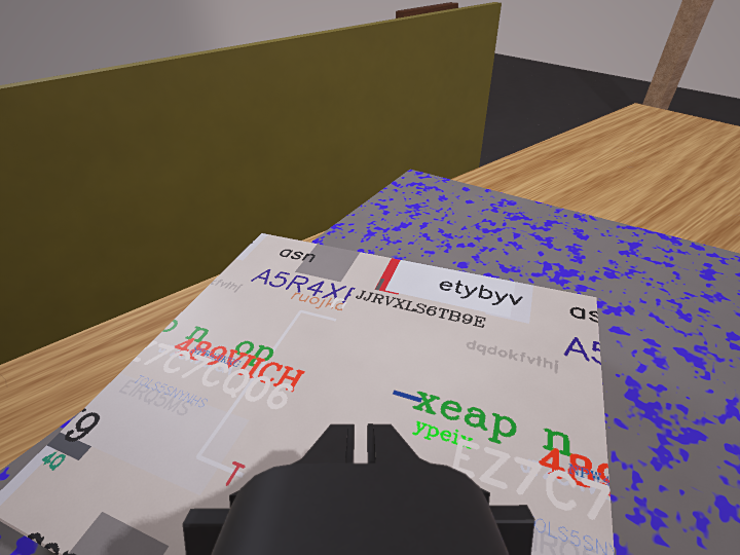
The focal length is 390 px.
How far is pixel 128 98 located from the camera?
0.506 meters

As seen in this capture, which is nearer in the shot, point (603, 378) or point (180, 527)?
point (180, 527)

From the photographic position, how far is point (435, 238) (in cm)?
37.9

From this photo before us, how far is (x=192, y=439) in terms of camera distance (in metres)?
0.184

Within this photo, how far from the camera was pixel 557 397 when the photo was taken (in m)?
0.192

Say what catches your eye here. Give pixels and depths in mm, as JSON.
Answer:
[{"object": "box", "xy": [319, 366], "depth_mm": 213}]

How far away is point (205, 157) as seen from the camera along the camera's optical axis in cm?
59.8

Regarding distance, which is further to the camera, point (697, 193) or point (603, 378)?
point (697, 193)

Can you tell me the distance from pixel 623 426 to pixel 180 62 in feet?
2.017

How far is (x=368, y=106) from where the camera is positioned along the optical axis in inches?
28.25

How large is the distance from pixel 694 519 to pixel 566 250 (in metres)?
0.219

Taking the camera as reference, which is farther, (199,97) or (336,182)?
(336,182)

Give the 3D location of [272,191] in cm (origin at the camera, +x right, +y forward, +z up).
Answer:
(-17.1, 69.4, 15.1)

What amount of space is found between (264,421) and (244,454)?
0.017m

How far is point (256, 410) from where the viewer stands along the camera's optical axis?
19.4 cm

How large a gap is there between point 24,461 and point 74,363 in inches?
2.88

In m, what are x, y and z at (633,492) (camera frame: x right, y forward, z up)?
(0.135, 0.201, -0.110)

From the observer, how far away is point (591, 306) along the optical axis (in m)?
0.236
